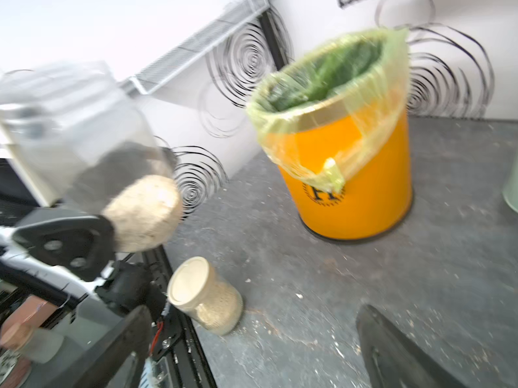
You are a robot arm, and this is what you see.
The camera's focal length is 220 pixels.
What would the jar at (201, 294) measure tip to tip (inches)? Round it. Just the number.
6
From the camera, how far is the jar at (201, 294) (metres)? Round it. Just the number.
0.34
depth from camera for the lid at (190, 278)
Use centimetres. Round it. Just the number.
36
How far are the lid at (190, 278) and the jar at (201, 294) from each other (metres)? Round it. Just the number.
0.04
